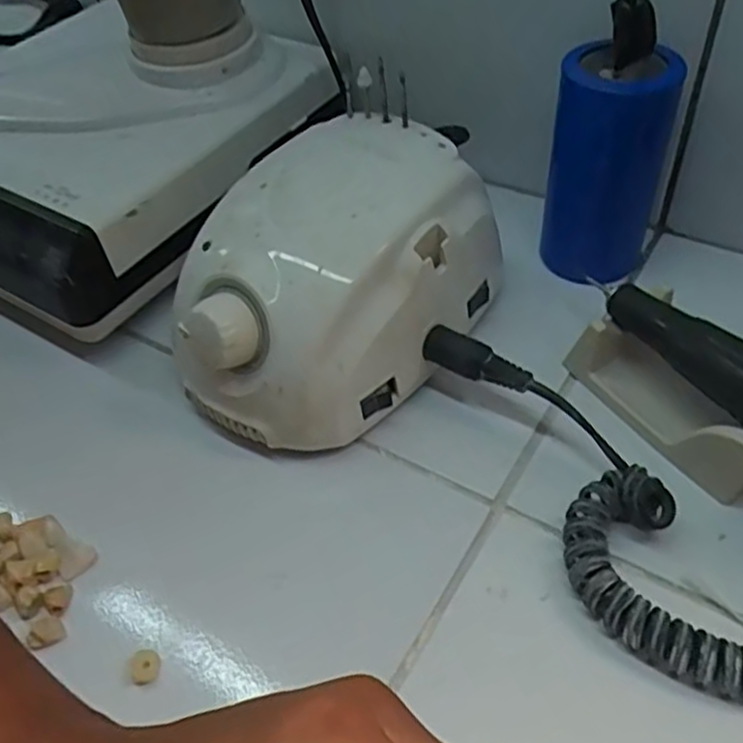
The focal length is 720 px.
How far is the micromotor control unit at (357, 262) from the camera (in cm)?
30.9
